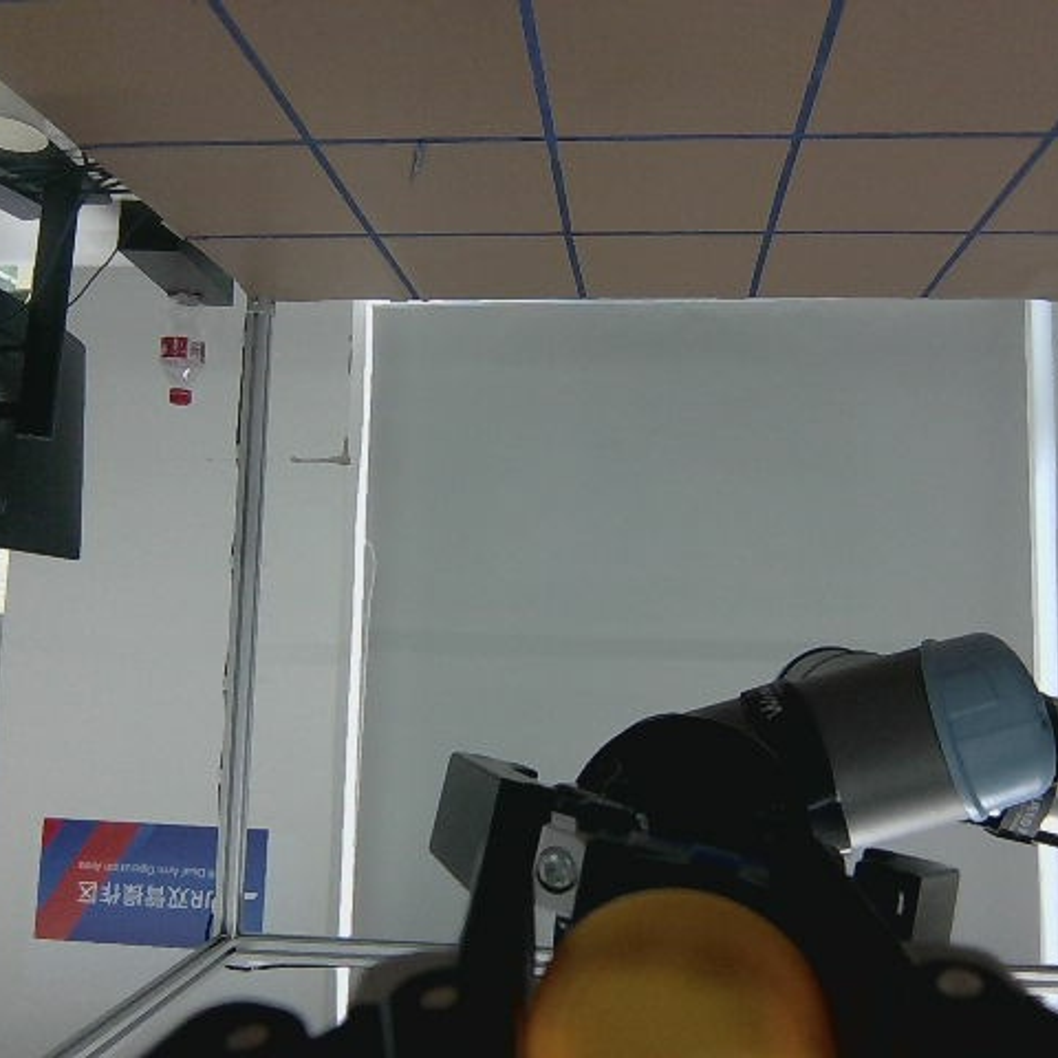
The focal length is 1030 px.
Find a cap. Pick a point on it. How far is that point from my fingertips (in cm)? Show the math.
Where the fingertips would meet: pixel (655, 898), depth ~ 16.0 cm
Cap: pixel (675, 979), depth ~ 12.2 cm
Forward = object depth - fingertip depth = 12.2 - 16.0 = -3.8 cm
Right of the fingertips ~ 0.0 cm
Down from the fingertips ~ -0.4 cm
Straight-line distance = sqrt(forward**2 + right**2 + down**2) = sqrt((-3.8)**2 + 0.0**2 + (-0.4)**2) = 3.8 cm
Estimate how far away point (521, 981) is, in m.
0.122
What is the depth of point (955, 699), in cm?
41.2
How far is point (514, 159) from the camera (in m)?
1.043
